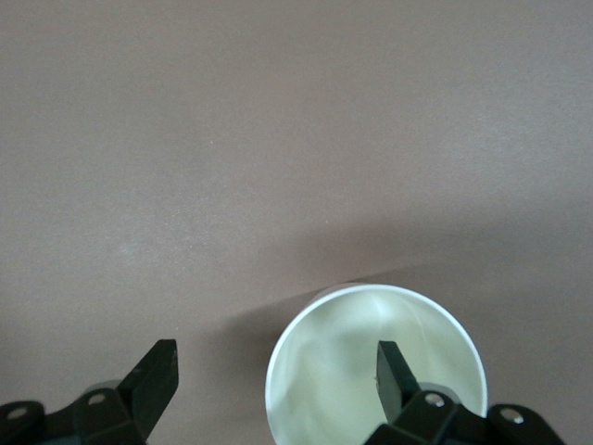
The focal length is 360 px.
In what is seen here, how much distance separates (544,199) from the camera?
0.678ft

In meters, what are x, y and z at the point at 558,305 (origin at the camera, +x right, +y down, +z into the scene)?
(0.149, 0.045, 0.205)

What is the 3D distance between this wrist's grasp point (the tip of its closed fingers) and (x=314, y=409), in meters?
0.04

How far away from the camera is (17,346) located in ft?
0.69

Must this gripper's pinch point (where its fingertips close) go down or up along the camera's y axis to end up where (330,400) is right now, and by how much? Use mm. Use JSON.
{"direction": "down", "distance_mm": 30}

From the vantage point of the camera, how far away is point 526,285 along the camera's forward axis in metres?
0.20

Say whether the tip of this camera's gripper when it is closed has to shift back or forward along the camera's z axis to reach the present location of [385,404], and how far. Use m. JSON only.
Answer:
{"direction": "back", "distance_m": 0.030}

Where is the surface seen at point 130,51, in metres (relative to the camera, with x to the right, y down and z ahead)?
(-0.102, -0.105, 0.215)

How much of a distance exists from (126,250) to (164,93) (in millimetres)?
96

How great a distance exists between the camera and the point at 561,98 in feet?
0.68

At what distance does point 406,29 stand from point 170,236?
0.610 ft

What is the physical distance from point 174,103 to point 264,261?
108mm

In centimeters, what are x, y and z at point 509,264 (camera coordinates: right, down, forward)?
(12.1, 2.2, 20.6)

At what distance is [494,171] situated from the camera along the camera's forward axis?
20.8cm

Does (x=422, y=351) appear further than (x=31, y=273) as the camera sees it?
No

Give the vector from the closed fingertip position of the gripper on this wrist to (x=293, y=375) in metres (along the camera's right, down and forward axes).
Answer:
(0.007, 0.014, 0.020)

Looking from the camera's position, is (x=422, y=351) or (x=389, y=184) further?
(x=389, y=184)

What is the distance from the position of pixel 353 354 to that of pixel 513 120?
164 mm

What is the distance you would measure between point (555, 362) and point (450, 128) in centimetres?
14.7

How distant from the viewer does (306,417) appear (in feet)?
0.57

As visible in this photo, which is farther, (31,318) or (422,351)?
(31,318)

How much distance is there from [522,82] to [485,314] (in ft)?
0.45

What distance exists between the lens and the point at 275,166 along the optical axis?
21.1cm

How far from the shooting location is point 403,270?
0.21 m

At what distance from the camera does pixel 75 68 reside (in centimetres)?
21.5
